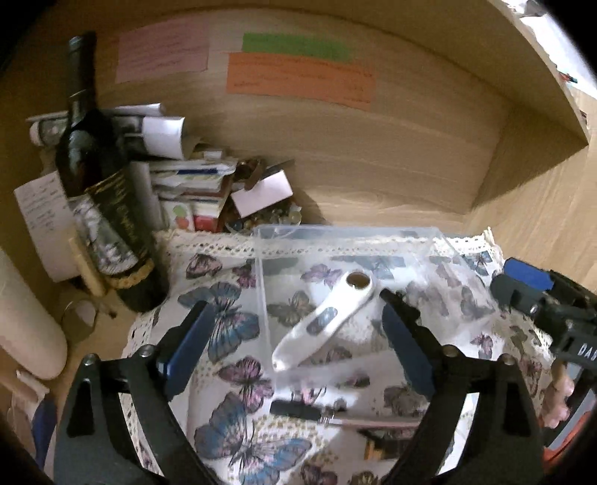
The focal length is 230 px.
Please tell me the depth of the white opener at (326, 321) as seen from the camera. 22.0 centimetres
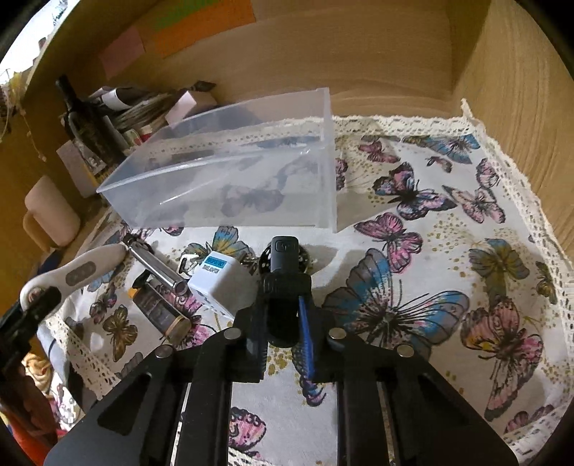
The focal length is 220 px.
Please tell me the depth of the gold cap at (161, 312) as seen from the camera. 14.4 centimetres
